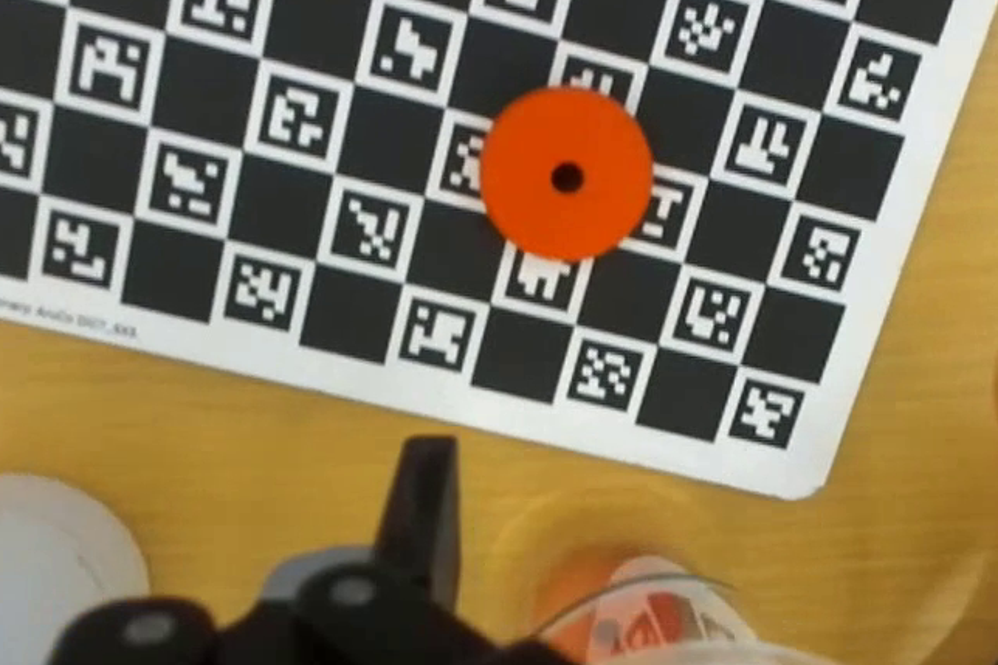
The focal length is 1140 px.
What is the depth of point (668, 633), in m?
0.220
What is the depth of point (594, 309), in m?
0.260
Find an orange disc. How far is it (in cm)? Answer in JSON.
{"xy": [566, 161], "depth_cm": 24.2}
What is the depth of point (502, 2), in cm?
23.9
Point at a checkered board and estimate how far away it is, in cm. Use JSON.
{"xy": [56, 37], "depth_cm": 23.6}
